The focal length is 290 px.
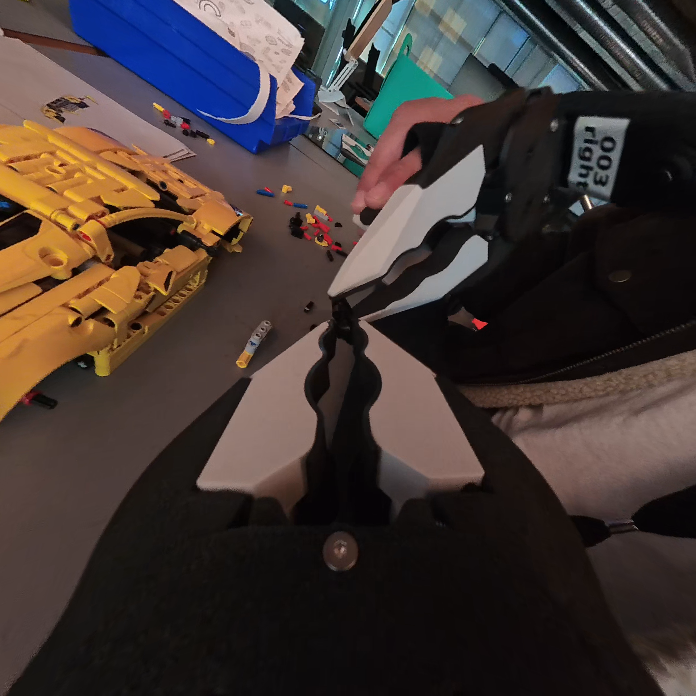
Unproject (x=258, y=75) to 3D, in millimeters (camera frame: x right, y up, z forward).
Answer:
(-116, 353, 378)

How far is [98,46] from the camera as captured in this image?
0.396 meters

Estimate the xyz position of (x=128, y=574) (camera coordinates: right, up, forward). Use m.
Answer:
(-0.038, -0.039, 0.050)

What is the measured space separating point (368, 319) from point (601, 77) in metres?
6.914

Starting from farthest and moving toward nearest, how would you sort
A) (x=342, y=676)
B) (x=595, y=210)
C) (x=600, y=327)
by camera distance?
1. (x=595, y=210)
2. (x=600, y=327)
3. (x=342, y=676)

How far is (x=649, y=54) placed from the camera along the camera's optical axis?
3.647 metres

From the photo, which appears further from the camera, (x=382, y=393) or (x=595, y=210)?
(x=595, y=210)

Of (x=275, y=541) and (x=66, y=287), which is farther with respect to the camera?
(x=66, y=287)

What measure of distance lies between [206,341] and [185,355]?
19mm

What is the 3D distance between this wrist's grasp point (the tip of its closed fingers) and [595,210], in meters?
0.320

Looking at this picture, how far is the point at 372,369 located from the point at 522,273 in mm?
303

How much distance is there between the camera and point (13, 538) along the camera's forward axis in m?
0.110

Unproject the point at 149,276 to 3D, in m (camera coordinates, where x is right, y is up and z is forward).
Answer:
(-0.109, 0.039, 0.161)

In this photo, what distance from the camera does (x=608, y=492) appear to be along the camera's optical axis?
7.72 inches

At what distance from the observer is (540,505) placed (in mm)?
60

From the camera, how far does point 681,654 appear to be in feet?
0.413

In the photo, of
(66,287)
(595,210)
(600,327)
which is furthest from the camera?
(595,210)

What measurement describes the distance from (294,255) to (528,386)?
0.280 meters

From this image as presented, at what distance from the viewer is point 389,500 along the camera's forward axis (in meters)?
0.174

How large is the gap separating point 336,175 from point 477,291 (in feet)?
1.389

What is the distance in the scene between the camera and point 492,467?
0.068m

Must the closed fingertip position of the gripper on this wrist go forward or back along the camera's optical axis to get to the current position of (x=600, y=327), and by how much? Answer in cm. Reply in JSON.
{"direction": "forward", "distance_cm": 9.1}

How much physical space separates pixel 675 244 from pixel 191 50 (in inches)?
22.21

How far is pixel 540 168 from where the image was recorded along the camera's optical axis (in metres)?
0.165

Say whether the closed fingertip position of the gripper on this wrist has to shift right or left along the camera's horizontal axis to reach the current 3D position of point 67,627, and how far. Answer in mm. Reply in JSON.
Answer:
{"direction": "left", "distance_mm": 43}

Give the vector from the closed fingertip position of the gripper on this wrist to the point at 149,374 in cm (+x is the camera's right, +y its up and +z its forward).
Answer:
(-11.7, -3.0, 1.9)

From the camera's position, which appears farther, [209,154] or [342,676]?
[209,154]
